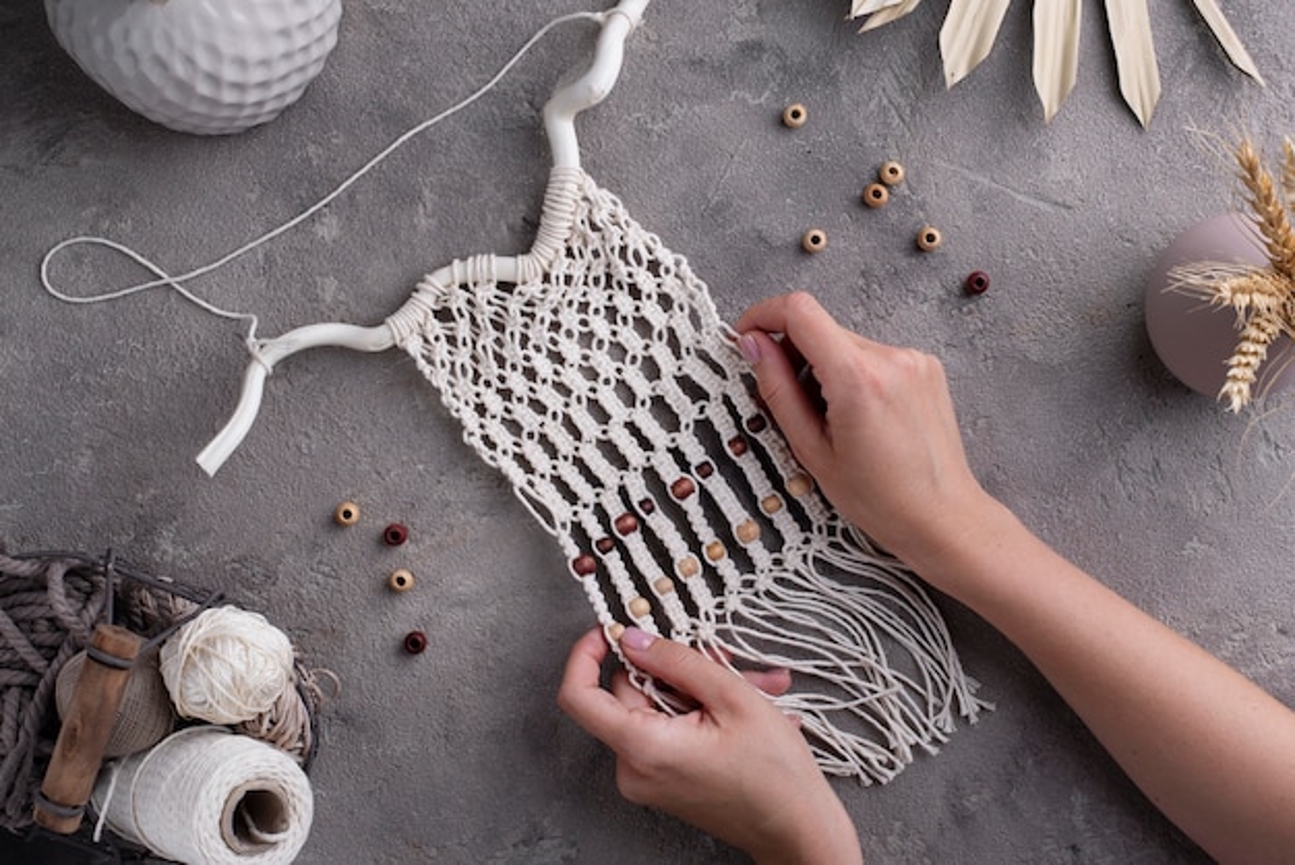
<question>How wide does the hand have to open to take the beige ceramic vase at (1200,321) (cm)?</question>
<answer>Something like 7.6 cm.</answer>
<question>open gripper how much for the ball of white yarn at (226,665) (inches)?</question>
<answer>I'd say 2.1 in.</answer>
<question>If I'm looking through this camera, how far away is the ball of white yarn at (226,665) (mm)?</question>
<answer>I'd estimate 737 mm.</answer>
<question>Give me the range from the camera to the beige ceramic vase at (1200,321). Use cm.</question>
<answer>About 79.8 cm.</answer>
